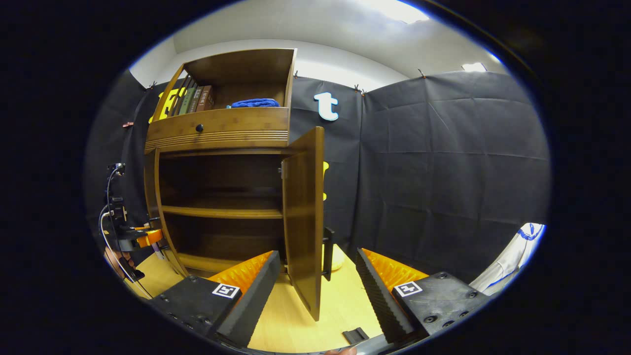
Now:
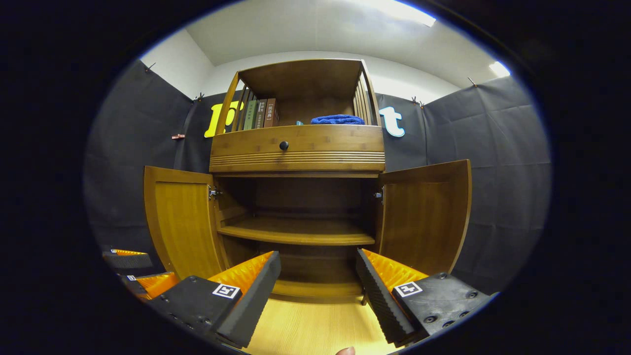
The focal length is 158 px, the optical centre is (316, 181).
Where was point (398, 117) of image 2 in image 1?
[334, 102]
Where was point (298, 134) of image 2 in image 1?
[213, 117]
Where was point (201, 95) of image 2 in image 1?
[154, 84]
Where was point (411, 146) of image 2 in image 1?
[344, 130]
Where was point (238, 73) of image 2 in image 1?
[184, 64]
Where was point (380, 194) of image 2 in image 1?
[280, 169]
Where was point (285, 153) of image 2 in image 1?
[201, 134]
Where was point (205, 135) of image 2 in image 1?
[149, 121]
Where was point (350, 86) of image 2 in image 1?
[282, 73]
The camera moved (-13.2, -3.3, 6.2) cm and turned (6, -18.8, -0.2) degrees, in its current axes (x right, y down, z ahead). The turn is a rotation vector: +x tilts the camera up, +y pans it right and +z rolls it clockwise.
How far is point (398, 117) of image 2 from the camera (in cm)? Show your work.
Same point in image 1: (334, 102)
Lens distortion: too large to triangulate
Depth by eye ≈ 106.0 cm
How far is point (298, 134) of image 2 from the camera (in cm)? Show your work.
Same point in image 1: (213, 117)
Lens distortion: too large to triangulate
Depth by eye ≈ 44.2 cm
